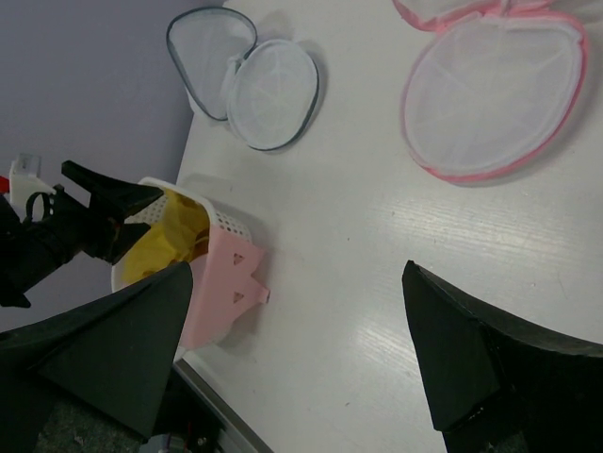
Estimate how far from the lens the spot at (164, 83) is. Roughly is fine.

approximately 78 cm

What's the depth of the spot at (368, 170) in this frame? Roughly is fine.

approximately 43 cm

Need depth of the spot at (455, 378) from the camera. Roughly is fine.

approximately 9 cm

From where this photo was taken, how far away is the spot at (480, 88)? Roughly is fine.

approximately 34 cm

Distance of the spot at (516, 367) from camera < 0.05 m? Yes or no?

no

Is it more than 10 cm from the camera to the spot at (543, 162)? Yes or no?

yes

